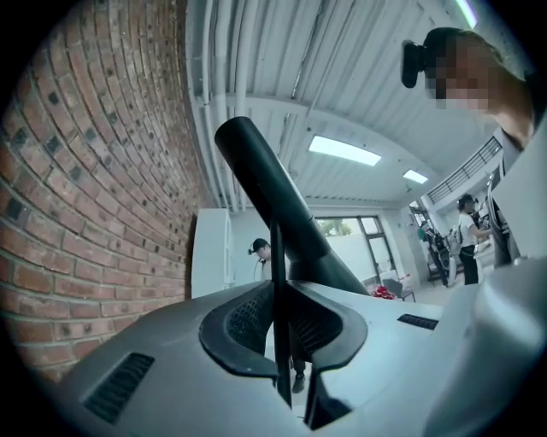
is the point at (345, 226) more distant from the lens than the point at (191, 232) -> Yes.
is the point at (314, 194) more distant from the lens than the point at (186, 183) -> Yes.
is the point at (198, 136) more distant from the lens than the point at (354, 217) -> No.
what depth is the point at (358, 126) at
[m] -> Roughly 1.21 m.
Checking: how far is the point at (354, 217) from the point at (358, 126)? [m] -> Roughly 2.61 m.
